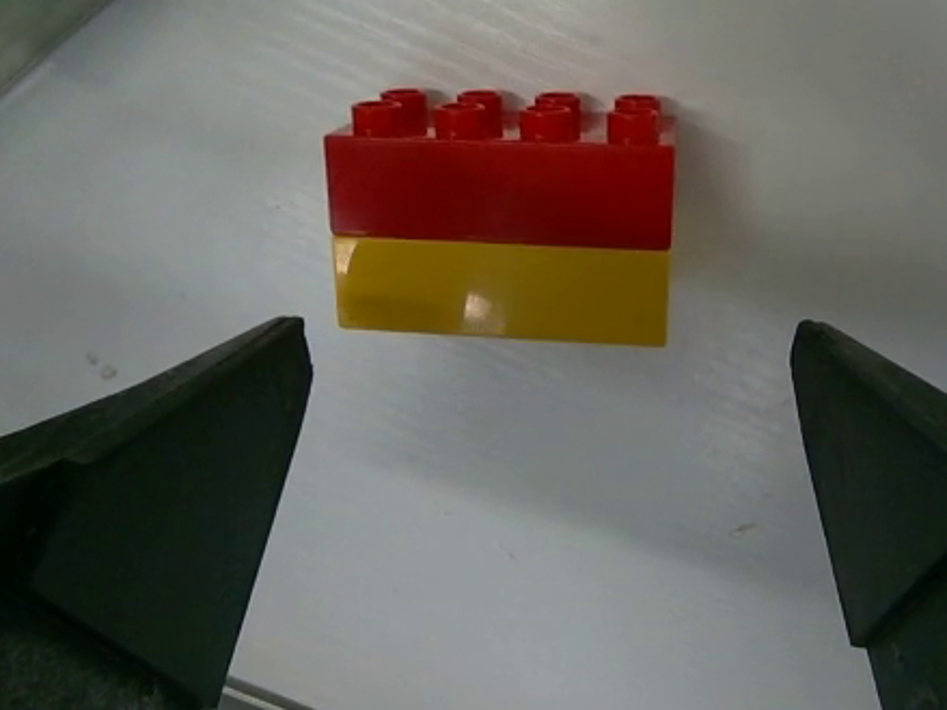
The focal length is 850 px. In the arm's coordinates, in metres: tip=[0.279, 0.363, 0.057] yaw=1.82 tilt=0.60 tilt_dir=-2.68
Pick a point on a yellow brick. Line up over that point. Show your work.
Yellow brick: at (587, 294)
Spot straight below the gripper: (556, 321)
Error right in the image ~ 0.006 m
Error up in the image ~ 0.006 m
Image right, in the arm's axes = (cos(yaw), sin(yaw)) = (cos(1.82), sin(1.82)) = (-0.247, 0.969)
Image up, in the arm's axes = (-sin(yaw), cos(yaw)) = (-0.969, -0.247)
Move = error right * image right + error up * image up = 0.006 * (-0.247, 0.969) + 0.006 * (-0.969, -0.247) = (-0.007, 0.004) m
New position = tip + move = (0.279, 0.363) + (-0.007, 0.004) = (0.272, 0.367) m
Length of the move = sqrt((-0.007)**2 + 0.004**2) = 0.008 m
Lined up before moving (within 0.02 m)? 0.008 < 0.02, so yes
